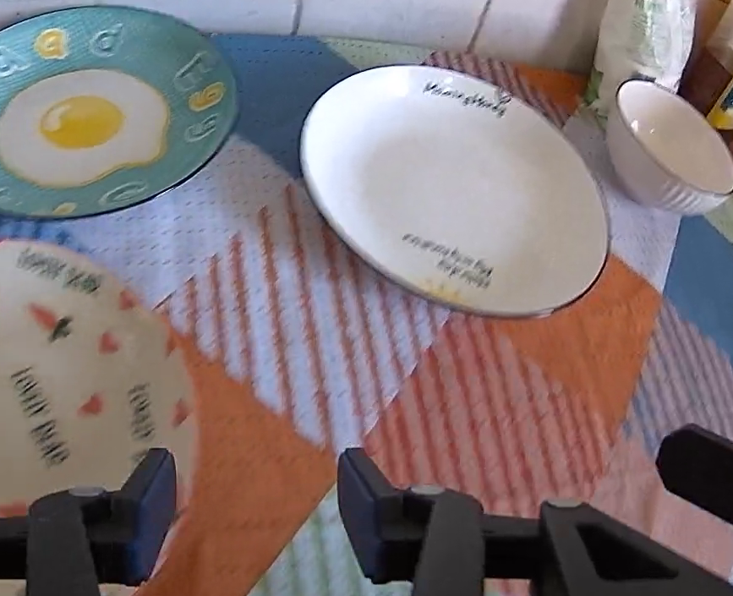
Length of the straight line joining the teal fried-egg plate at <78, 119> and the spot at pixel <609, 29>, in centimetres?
42 cm
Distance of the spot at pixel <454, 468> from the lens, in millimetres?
307 mm
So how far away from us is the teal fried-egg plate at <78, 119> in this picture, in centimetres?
36 cm
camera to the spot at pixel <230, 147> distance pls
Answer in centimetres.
38 cm
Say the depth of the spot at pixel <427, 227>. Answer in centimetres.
38 cm
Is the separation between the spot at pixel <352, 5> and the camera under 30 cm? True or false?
false
